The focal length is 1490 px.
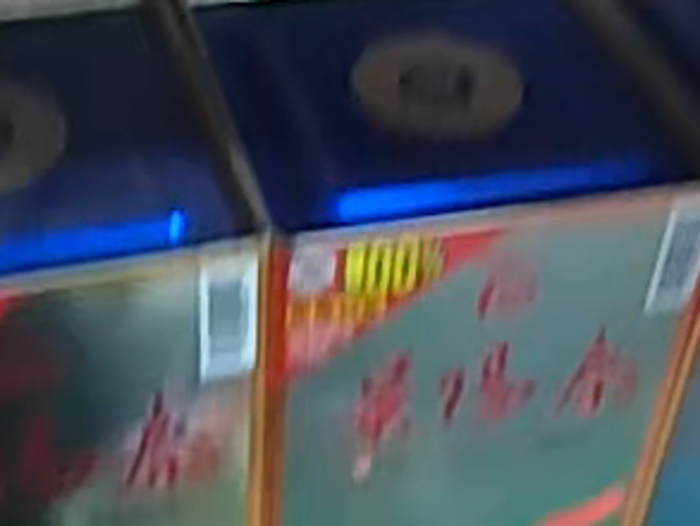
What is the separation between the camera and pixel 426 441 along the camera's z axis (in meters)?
0.471

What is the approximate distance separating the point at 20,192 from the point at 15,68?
60 mm

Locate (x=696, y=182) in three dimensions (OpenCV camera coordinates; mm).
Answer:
(102, -23, 441)

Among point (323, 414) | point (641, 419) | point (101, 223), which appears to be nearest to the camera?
point (101, 223)

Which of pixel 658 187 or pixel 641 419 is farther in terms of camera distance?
pixel 641 419

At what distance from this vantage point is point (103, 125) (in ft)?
1.448

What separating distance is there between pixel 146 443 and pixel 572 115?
0.165 metres

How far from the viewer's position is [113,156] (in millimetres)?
432

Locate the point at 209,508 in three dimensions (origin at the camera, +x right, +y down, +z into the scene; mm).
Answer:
(-44, 77, 466)

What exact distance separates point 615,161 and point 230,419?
5.46 inches

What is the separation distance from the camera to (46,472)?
1.414ft

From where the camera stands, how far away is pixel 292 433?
457mm

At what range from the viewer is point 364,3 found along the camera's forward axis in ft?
1.714

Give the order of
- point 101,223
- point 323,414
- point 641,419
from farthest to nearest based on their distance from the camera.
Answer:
point 641,419 → point 323,414 → point 101,223

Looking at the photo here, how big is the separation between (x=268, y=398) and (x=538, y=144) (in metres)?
0.112

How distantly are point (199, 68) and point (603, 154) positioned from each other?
0.127 m

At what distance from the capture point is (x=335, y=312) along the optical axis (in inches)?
16.89

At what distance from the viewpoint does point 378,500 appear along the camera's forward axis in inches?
19.25

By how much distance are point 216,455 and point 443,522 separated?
0.099 metres

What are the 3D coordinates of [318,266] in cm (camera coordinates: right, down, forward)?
(-0.9, 0.1, 41.6)

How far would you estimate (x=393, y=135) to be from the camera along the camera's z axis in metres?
0.454

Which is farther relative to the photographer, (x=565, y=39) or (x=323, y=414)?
(x=565, y=39)

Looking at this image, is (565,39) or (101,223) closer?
(101,223)
